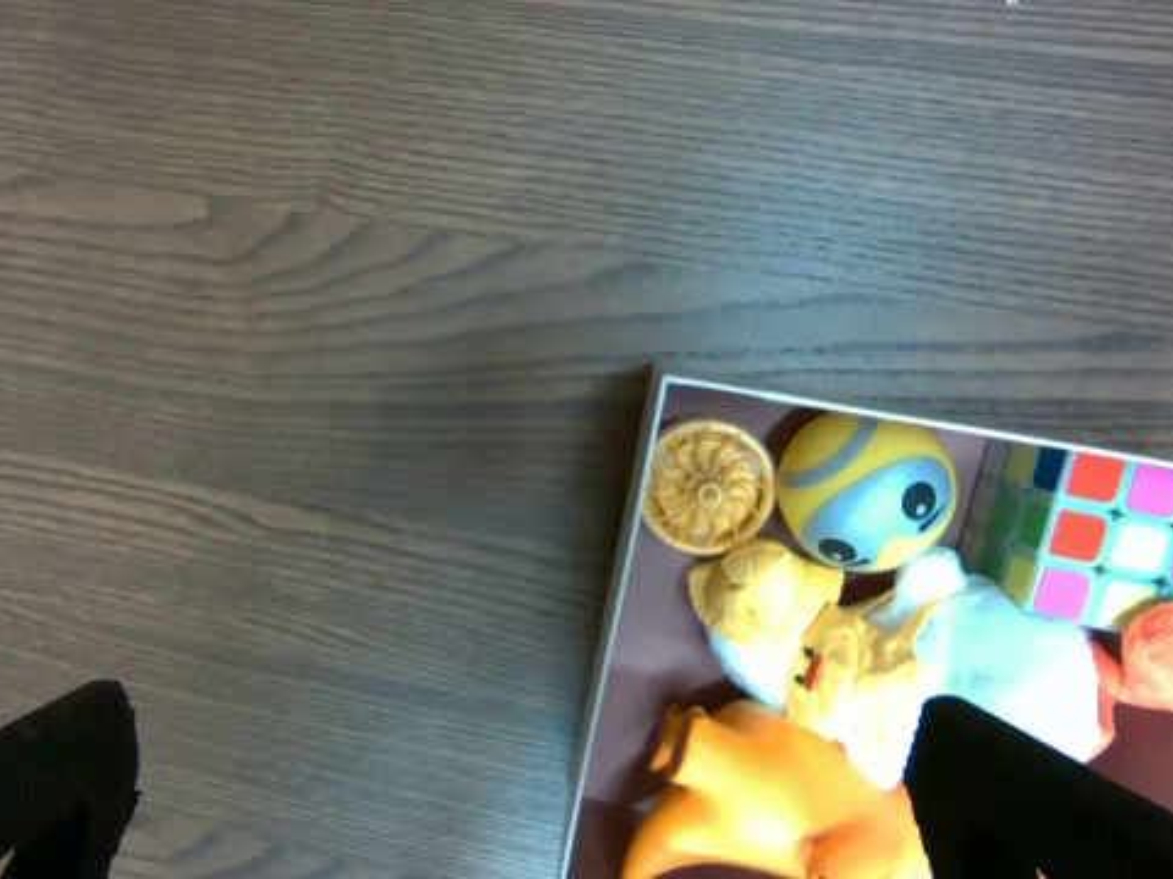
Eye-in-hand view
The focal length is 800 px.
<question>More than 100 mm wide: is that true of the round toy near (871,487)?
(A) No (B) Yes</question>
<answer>A</answer>
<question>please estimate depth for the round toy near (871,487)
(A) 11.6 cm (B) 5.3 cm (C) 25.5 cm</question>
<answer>C</answer>
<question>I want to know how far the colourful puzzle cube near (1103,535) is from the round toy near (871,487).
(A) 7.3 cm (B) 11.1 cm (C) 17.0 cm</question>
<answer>A</answer>
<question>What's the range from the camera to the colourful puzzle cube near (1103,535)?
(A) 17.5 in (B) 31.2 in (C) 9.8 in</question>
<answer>C</answer>
